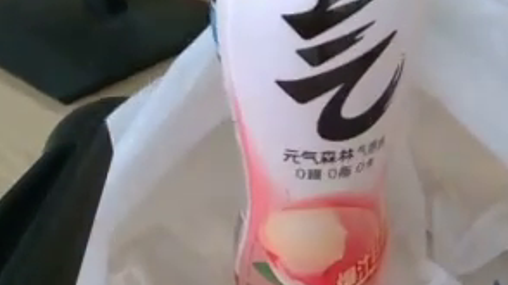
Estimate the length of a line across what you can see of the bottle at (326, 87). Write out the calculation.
Physical span: about 5.4 cm
Endpoints: (225, 87), (403, 87)
Span in the image = 403 - 225 = 178 px
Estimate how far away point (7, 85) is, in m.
0.443
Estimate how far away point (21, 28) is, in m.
0.502
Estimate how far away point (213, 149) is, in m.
0.270
